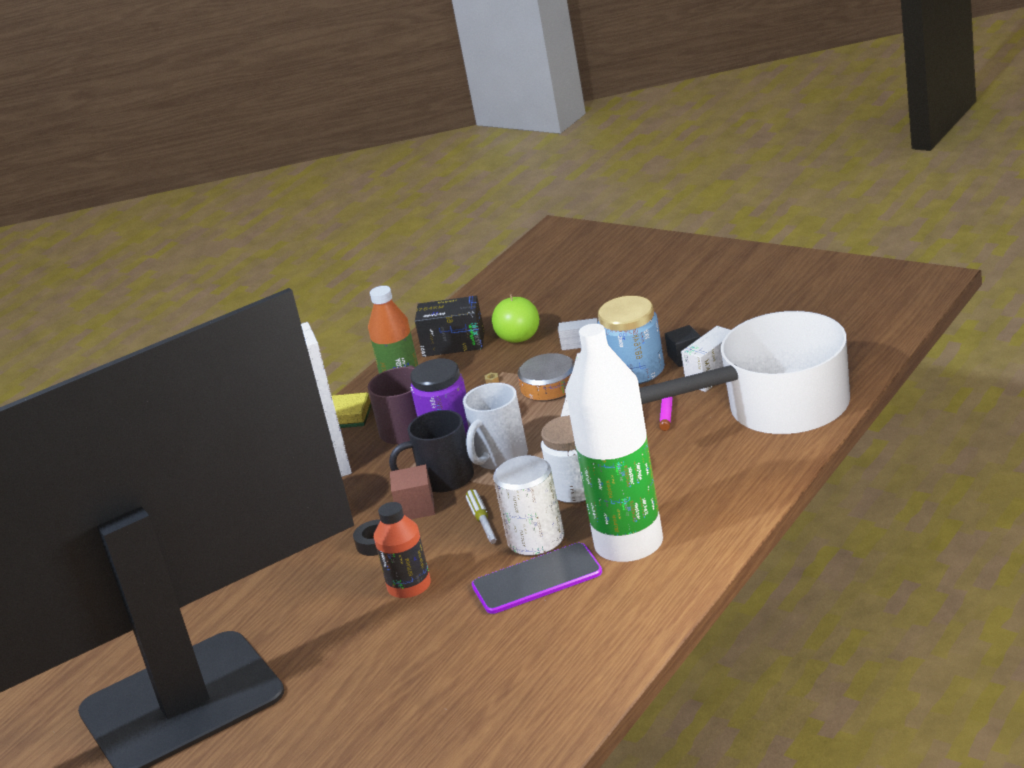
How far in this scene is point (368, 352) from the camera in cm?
467.2

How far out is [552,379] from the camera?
106.92 inches

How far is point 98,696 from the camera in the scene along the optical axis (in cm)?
230.5

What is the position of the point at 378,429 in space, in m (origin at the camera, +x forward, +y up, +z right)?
(2.722, -0.066, -0.192)

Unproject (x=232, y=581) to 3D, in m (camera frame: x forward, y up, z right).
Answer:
(2.250, -0.235, -0.333)

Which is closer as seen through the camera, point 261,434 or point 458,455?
point 261,434

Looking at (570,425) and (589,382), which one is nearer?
(589,382)

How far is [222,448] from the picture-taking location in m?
2.176

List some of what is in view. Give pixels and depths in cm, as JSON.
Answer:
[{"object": "bottle", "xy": [401, 552], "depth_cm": 235.1}, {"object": "box", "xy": [449, 326], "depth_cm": 288.4}]

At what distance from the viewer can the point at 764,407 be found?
8.344 ft

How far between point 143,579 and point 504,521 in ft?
1.591

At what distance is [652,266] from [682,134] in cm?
250.4

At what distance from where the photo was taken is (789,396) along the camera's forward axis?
2.523 m

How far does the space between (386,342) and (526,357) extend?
0.234m

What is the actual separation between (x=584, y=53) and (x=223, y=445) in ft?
12.337

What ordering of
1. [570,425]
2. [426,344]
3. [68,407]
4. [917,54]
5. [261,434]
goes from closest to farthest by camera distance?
[68,407], [261,434], [570,425], [426,344], [917,54]

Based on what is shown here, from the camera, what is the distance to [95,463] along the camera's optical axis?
209.9cm

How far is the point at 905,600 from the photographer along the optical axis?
11.450 feet
